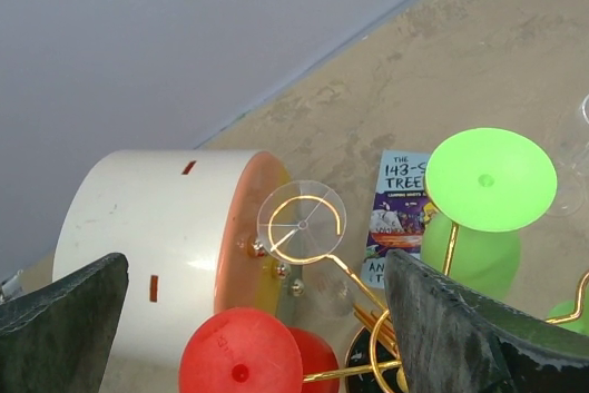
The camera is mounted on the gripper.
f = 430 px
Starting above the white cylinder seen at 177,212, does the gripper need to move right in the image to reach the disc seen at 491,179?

Yes.

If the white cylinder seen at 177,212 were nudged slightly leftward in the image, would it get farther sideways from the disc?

Yes.

